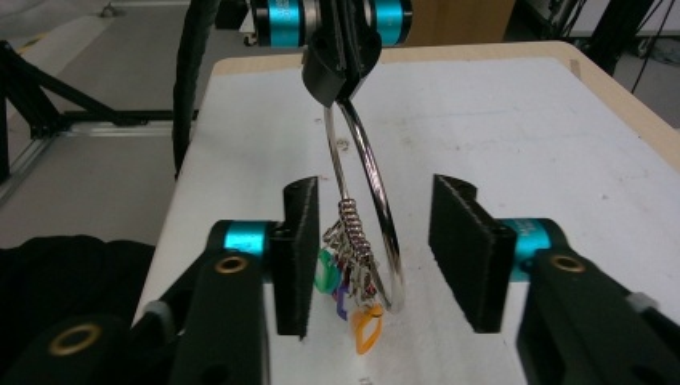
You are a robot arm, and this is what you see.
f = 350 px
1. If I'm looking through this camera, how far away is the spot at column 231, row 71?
roughly 50.6 cm
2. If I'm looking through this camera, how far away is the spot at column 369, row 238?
roughly 30.0 cm
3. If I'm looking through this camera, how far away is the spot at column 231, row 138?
roughly 39.7 cm
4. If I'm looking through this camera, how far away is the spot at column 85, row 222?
roughly 111.9 cm
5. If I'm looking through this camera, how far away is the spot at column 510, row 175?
roughly 35.0 cm
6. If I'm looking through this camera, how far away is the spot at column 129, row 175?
roughly 126.0 cm
